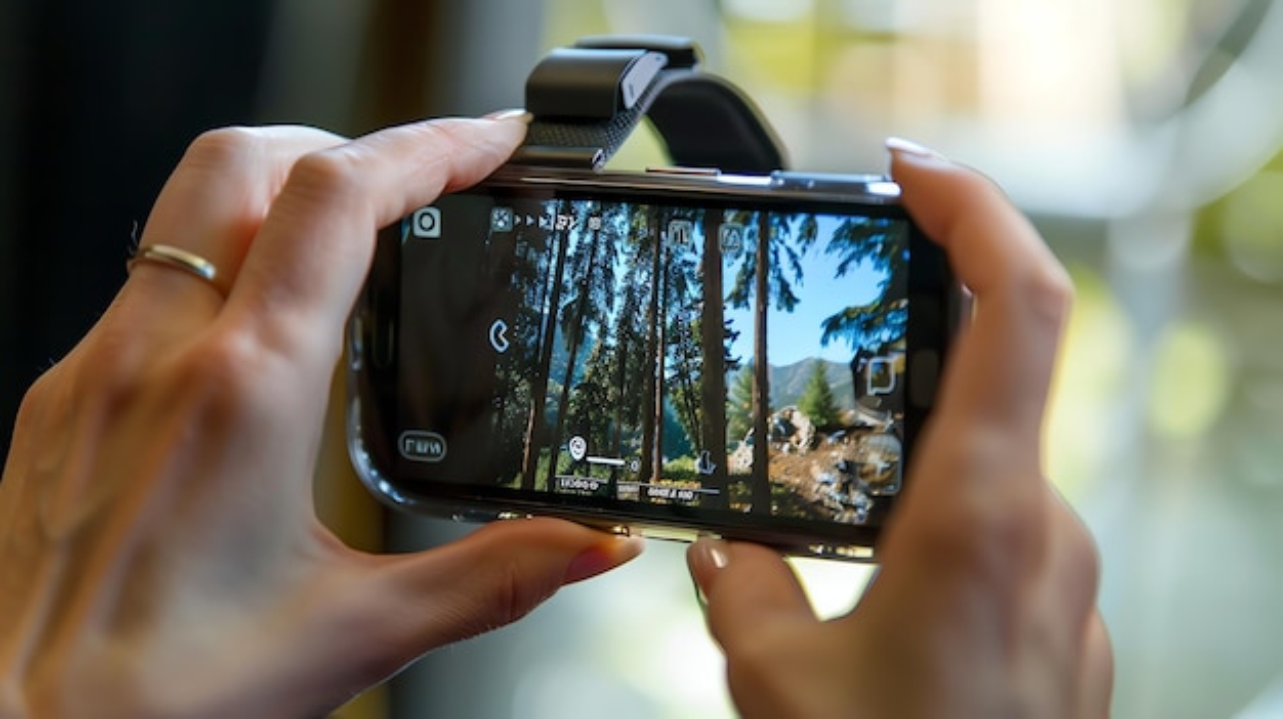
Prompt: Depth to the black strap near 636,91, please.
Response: 479 mm

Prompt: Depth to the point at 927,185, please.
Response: 410 mm

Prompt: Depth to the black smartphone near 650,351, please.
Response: 456 mm

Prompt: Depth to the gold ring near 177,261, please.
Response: 435 mm

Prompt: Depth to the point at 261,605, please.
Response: 424 mm

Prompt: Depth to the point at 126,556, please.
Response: 418 mm

